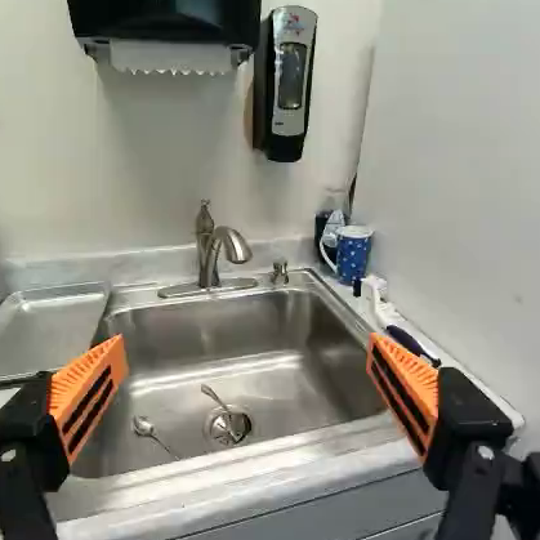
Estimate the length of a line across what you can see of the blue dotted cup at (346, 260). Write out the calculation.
Physical size ≈ 14.8 cm
Edges: (343, 282), (352, 226)
Size in pixels = sqrt((352 - 343)^2 + (282 - 226)^2) = 57 px
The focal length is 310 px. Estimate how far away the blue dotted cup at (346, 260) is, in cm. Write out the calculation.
Distance = focal length * physical size / size in pixels = 310 * 14.8 / 57 = 80.5 cm
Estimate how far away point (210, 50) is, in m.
0.52
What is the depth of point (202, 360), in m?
0.81
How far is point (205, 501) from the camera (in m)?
0.36
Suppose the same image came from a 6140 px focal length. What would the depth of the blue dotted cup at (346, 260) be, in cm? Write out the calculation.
Distance = focal length * physical size / size in pixels = 6140 * 14.8 / 57 = 1594.2 cm
